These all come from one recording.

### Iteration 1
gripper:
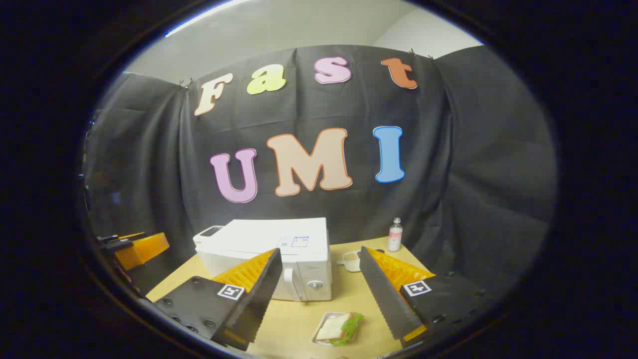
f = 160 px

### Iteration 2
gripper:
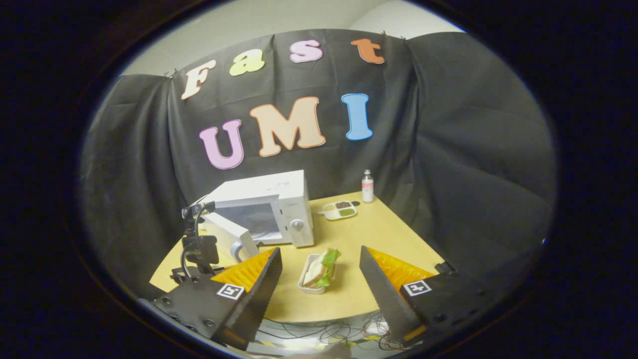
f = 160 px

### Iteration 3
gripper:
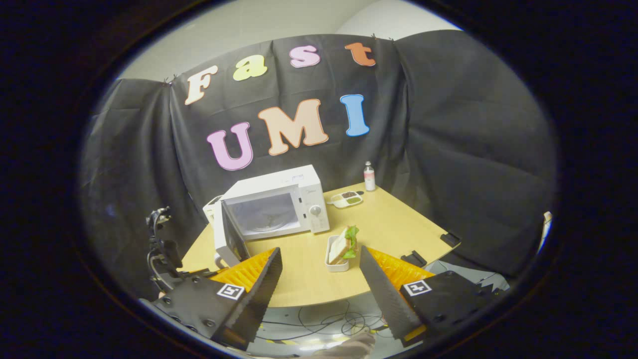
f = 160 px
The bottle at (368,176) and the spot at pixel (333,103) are 51.2 cm apart.
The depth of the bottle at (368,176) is 87.1 cm.
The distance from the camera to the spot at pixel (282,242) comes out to 61.6 cm.
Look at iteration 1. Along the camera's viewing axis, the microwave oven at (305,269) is 35.3 cm out.
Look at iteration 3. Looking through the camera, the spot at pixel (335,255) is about 42.9 cm away.
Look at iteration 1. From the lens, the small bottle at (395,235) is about 61.7 cm away.
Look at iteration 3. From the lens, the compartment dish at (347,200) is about 85.6 cm away.
